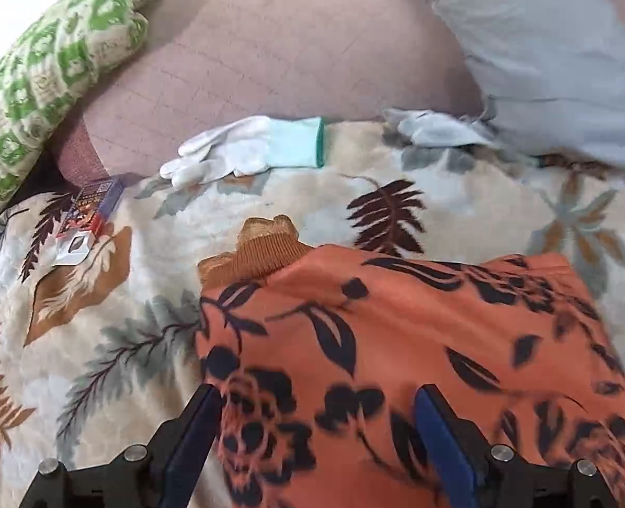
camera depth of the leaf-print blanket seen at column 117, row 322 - 22 cm
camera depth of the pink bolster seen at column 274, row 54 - 29 cm
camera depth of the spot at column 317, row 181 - 29 cm
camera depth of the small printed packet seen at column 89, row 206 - 30 cm
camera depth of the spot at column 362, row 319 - 14 cm
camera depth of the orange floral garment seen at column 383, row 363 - 12 cm
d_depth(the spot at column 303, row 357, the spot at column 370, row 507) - 4 cm
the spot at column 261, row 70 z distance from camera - 30 cm
